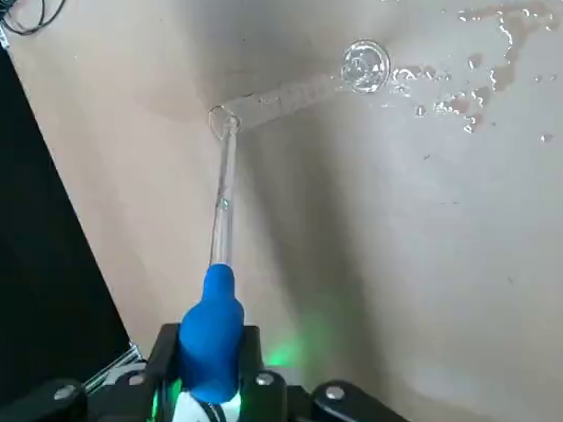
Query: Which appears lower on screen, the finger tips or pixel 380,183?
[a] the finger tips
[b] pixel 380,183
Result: [a] the finger tips
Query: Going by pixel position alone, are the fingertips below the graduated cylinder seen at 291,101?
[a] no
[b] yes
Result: [b] yes
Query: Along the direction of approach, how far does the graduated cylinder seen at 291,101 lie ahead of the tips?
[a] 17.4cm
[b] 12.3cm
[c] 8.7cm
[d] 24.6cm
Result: [d] 24.6cm
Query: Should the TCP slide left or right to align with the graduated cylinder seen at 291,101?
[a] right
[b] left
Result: [a] right
